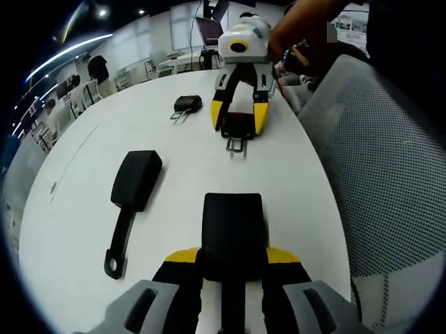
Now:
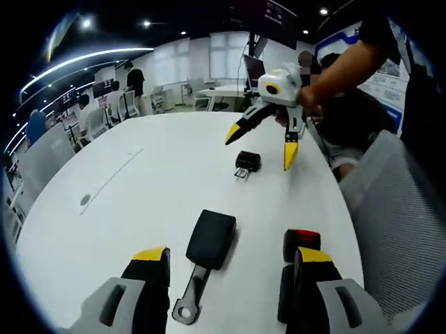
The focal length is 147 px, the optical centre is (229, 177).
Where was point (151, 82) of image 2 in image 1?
[113, 66]
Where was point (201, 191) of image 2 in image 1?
[139, 140]
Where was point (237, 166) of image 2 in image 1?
[175, 111]
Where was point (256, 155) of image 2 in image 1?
[196, 97]
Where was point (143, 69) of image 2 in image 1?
[104, 54]
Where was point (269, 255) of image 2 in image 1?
[198, 188]
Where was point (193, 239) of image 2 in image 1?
[117, 180]
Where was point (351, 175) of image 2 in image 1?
[309, 103]
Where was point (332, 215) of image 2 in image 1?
[285, 143]
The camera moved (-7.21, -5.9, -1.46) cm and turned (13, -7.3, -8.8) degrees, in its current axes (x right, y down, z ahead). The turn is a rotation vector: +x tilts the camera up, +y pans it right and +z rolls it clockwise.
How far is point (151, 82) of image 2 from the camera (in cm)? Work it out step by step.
In image 1: (113, 66)
Lens distortion: too large to triangulate
Estimated depth ≈ 369.1 cm
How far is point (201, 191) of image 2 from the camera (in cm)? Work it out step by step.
In image 1: (139, 140)
Lens distortion: too large to triangulate
Estimated depth ≈ 26.8 cm
